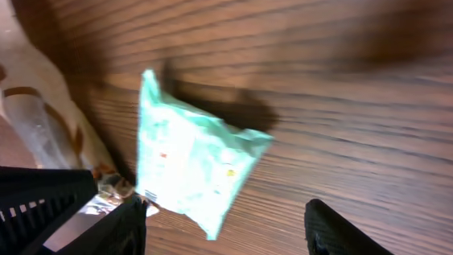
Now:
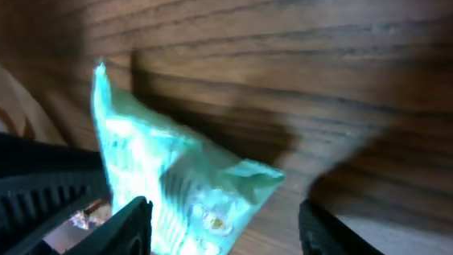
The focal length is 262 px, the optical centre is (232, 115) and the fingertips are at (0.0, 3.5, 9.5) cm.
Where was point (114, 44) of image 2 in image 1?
[151, 63]
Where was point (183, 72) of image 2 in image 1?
[202, 81]
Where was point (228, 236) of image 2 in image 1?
[236, 181]
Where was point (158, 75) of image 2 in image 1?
[184, 82]
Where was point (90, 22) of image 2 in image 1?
[134, 47]
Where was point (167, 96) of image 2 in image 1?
[191, 95]
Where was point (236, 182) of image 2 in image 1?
[241, 143]
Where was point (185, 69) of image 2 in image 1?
[203, 79]
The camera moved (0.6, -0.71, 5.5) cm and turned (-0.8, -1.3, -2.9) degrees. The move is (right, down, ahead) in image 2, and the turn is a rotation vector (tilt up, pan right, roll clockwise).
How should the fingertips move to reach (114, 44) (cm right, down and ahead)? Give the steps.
Match in image 1: (151, 63)
Lens distortion: small
With the camera's turn undone = (151, 63) rotated by (0.8, 1.3, 2.9) degrees = (160, 56)
Shift in x = 160 - 114 = 46 px
Pixels from centre = 160 - 232 = -72 px
Depth = (focal length * move right - pixels from centre * move ahead) / shift = (262 * 0.6 - (-72) * 5.5) / 46 = (157.2 - (-396)) / 46 = 553.2 / 46 = 12.0 cm
Right of the camera = (x - centre x) * depth / focal length = (114 - 232) * 12.0 / 262 = -5.4 cm
Down from the camera = (y - centre y) * depth / focal length = (44 - 115) * 12.0 / 262 = -3.3 cm
Offset = (right, down, depth) - fingertips = (-5.4, -3.3, 12.0) - (0.0, 3.5, 9.5) = (-5.4, -6.8, 2.5) cm
Would closing now pinch that exact spot? no
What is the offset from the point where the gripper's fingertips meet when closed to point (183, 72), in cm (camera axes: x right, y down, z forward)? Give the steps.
Match in image 1: (202, 81)
Lens distortion: small
With the camera's turn undone = (202, 81) rotated by (0.8, 1.3, 2.9) degrees = (210, 76)
Shift in x = 210 - 183 = 27 px
Pixels from centre = 210 - 232 = -22 px
Depth = (focal length * move right - pixels from centre * move ahead) / shift = (262 * 0.6 - (-22) * 5.5) / 27 = (157.2 - (-121)) / 27 = 278.2 / 27 = 10.3 cm
Right of the camera = (x - centre x) * depth / focal length = (183 - 232) * 10.3 / 262 = -1.9 cm
Down from the camera = (y - centre y) * depth / focal length = (72 - 115) * 10.3 / 262 = -1.7 cm
Offset = (right, down, depth) - fingertips = (-1.9, -1.7, 10.3) - (0.0, 3.5, 9.5) = (-1.9, -5.2, 0.8) cm
Would closing now pinch that exact spot? no
